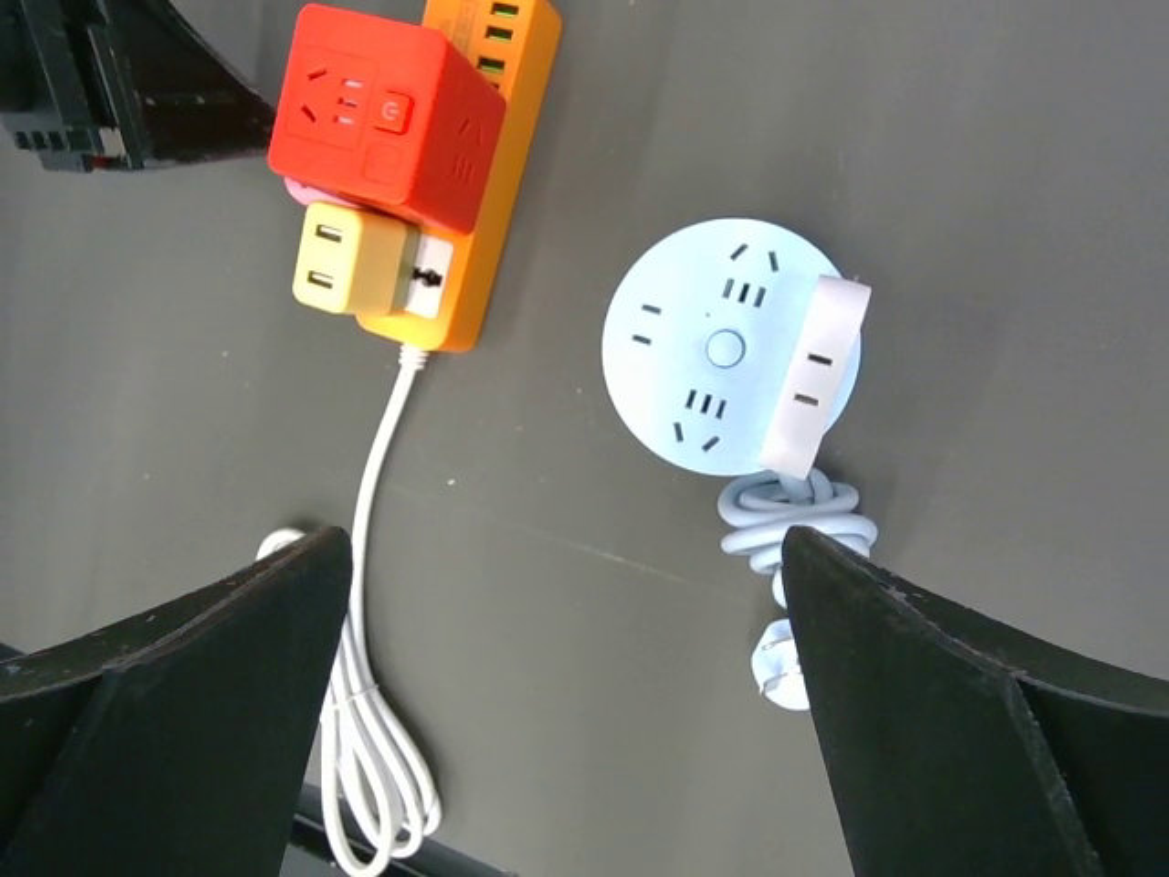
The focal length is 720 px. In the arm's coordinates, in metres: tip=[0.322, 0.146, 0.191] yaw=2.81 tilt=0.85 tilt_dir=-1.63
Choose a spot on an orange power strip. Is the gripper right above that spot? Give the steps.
Orange power strip: pixel (508, 41)
Spot straight below the gripper: (687, 467)
Error right in the image: about -0.071 m
Error up in the image: about 0.176 m
Image right, in the arm's axes = (cos(yaw), sin(yaw)) = (cos(2.81), sin(2.81)) = (-0.946, 0.326)
Image up, in the arm's axes = (-sin(yaw), cos(yaw)) = (-0.326, -0.946)
Move = error right * image right + error up * image up = -0.071 * (-0.946, 0.326) + 0.176 * (-0.326, -0.946) = (0.010, -0.190) m
Goal = tip + move = (0.322, 0.146) + (0.010, -0.190) = (0.332, -0.044) m
Length of the move = sqrt(0.010^2 + (-0.190)^2) = 0.190 m
Lined up (within 0.02 m)? 0.190 >= 0.02, so no
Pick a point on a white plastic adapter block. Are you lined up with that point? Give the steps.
White plastic adapter block: pixel (800, 419)
Spot straight below the gripper: (687, 467)
Error right in the image: about 0.047 m
Error up in the image: about 0.024 m
Image right, in the arm's axes = (cos(yaw), sin(yaw)) = (cos(2.81), sin(2.81)) = (-0.946, 0.326)
Image up, in the arm's axes = (-sin(yaw), cos(yaw)) = (-0.326, -0.946)
Move = error right * image right + error up * image up = 0.047 * (-0.946, 0.326) + 0.024 * (-0.326, -0.946) = (-0.052, -0.007) m
Goal = tip + move = (0.322, 0.146) + (-0.052, -0.007) = (0.270, 0.139) m
Length of the move = sqrt((-0.052)^2 + (-0.007)^2) = 0.052 m
Lined up (within 0.02 m)? 0.052 >= 0.02, so no
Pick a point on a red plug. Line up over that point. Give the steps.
Red plug: pixel (388, 117)
Spot straight below the gripper: (687, 467)
Error right in the image: about -0.090 m
Error up in the image: about 0.123 m
Image right, in the arm's axes = (cos(yaw), sin(yaw)) = (cos(2.81), sin(2.81)) = (-0.946, 0.326)
Image up, in the arm's axes = (-sin(yaw), cos(yaw)) = (-0.326, -0.946)
Move = error right * image right + error up * image up = -0.090 * (-0.946, 0.326) + 0.123 * (-0.326, -0.946) = (0.045, -0.146) m
Goal = tip + move = (0.322, 0.146) + (0.045, -0.146) = (0.367, 0.000) m
Length of the move = sqrt(0.045^2 + (-0.146)^2) = 0.153 m
Lined up before the move (within 0.02 m)? 0.153 >= 0.02, so no
